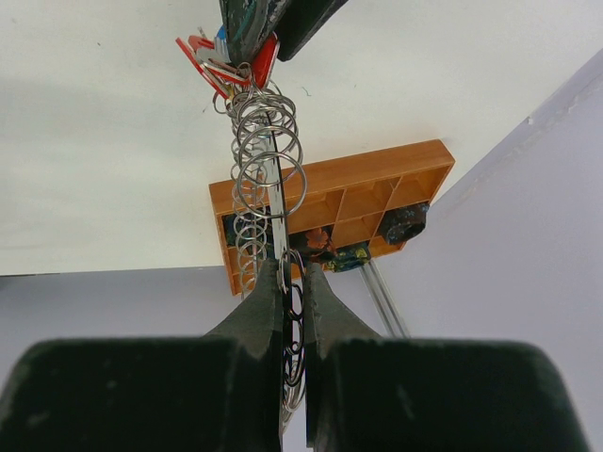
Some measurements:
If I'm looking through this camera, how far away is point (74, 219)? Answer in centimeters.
approximately 44.7 centimeters
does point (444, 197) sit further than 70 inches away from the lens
no
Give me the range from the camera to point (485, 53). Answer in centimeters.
approximately 43.8 centimeters
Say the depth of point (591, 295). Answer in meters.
approximately 0.527 meters
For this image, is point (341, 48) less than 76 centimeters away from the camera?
yes
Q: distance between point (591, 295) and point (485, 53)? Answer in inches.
approximately 14.8 inches
